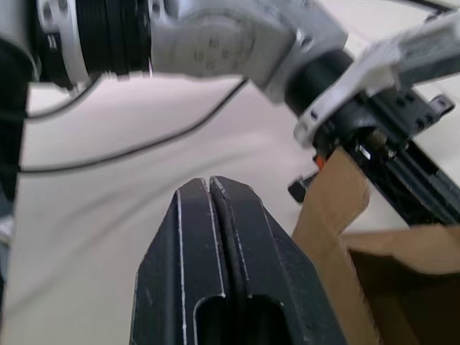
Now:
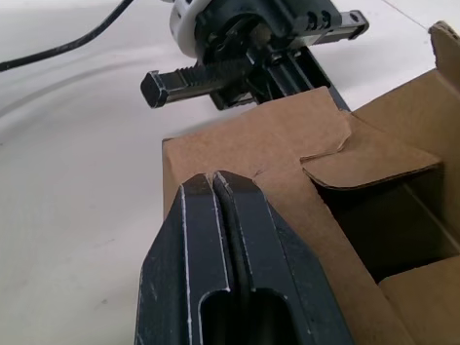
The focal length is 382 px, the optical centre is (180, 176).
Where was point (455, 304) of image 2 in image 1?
out of view
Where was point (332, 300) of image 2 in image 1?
on the gripper
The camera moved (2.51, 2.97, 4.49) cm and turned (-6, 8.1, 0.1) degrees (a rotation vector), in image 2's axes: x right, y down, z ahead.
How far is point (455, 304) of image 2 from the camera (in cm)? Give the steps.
Match in image 1: out of view, so can't triangulate
Estimated depth ≈ 8.3 cm
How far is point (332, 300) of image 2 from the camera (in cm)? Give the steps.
Match in image 1: it moves with the camera, so can't triangulate
Estimated depth ≈ 6.1 cm
